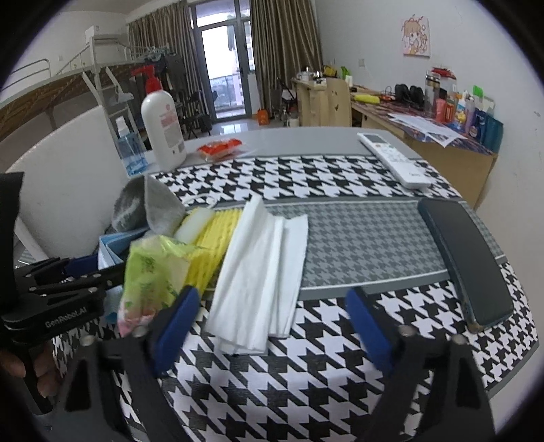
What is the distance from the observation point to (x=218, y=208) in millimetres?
233

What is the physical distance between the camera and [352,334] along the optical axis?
0.12 m

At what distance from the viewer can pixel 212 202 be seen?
9.50 inches

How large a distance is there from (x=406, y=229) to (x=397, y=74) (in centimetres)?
157.2

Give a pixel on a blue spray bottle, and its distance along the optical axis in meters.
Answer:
(128, 146), 0.314 meters

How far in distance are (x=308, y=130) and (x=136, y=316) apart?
17.48 inches

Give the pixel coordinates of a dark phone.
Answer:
(466, 255)

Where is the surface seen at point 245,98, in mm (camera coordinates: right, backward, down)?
(-492, -3182, -2388)

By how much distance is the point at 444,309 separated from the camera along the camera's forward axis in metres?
0.12

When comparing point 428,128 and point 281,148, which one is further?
point 428,128

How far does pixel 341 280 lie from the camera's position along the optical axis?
152 mm

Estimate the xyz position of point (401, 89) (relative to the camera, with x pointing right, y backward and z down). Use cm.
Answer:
(70.2, -77.4, -77.5)

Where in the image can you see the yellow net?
(211,245)

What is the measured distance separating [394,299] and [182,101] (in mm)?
3992

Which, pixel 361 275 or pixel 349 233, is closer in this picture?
pixel 361 275

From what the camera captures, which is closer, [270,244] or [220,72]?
[270,244]

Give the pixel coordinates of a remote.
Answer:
[391, 158]

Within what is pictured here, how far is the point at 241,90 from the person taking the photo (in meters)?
3.08

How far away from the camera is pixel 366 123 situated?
708 millimetres

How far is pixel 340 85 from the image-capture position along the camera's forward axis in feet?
2.50

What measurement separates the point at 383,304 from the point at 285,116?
307.5 cm
